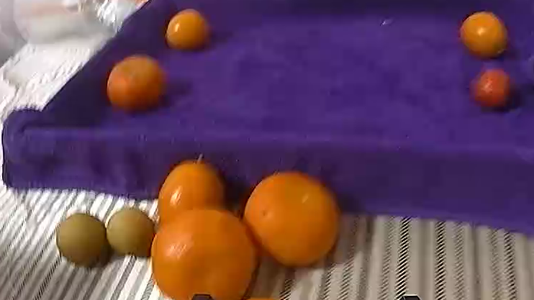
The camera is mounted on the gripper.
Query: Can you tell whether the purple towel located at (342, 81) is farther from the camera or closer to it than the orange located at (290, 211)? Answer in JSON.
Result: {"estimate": "farther"}
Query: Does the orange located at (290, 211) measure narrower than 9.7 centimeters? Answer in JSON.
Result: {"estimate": true}
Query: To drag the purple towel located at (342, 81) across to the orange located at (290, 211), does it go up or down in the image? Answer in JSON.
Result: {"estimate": "down"}
